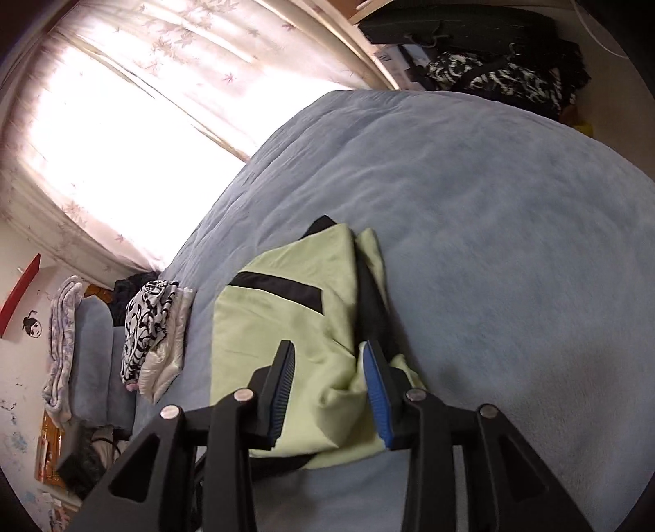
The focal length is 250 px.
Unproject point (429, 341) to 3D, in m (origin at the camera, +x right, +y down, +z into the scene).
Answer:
(0.080, 0.048, 0.186)

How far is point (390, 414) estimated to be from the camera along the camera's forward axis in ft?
0.230

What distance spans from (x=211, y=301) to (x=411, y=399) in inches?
23.44

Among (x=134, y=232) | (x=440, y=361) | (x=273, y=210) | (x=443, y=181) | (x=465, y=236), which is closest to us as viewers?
(x=440, y=361)

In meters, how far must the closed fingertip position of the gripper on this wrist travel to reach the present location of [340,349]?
0.081

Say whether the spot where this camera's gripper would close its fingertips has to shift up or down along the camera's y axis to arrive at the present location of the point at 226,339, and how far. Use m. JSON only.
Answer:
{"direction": "down", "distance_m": 0.044}

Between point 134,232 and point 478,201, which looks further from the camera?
point 134,232

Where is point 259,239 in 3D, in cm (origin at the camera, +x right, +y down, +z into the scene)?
(-15.4, -9.4, 53.9)

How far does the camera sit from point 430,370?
17.3 centimetres

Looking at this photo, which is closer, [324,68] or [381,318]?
[381,318]

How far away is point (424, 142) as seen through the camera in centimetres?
31.2

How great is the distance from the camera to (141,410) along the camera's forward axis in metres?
0.682

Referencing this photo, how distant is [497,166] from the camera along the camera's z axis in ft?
0.691

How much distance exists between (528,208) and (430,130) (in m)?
0.226

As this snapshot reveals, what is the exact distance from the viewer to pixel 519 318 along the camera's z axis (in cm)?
14.1

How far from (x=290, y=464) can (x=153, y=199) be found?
4.851ft

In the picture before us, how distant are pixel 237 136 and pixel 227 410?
1326 millimetres

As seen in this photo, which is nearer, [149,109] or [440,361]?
[440,361]

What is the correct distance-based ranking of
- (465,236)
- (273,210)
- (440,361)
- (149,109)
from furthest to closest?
(149,109) > (273,210) > (465,236) > (440,361)

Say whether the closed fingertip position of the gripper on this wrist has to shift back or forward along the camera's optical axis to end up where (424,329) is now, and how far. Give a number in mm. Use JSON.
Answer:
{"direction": "forward", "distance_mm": 66}

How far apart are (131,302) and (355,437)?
86.3 centimetres

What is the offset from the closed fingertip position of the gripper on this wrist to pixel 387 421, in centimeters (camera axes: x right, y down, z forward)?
(1.7, 0.7, -6.0)

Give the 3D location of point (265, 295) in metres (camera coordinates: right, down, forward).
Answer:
(-0.085, 0.018, 0.331)

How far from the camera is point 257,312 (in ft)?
1.064

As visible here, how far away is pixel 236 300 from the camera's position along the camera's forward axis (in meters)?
0.365

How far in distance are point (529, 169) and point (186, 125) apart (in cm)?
134.9

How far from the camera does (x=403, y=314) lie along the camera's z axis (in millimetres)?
217
